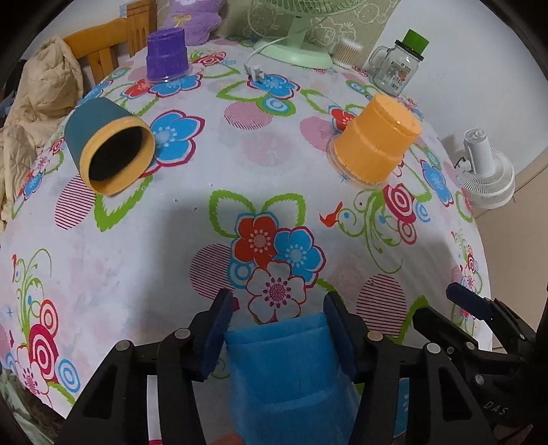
Input: Can you tell how much farther the camera is from the point at 314,167 than from the point at 245,274? Roughly is fine.
Output: ~5 cm
Input: Can you tell how much farther the camera is from the point at 408,154 than from the point at 444,238? Roughly is fine.
Output: ~5 cm
Input: Can you tell how much farther the camera is from the point at 275,283 than from the point at 188,339? Roughly is fine.
Output: ~7 cm
Input: What depth does the camera see the point at 130,149 at? Roughly is fine.
Output: ~14 cm
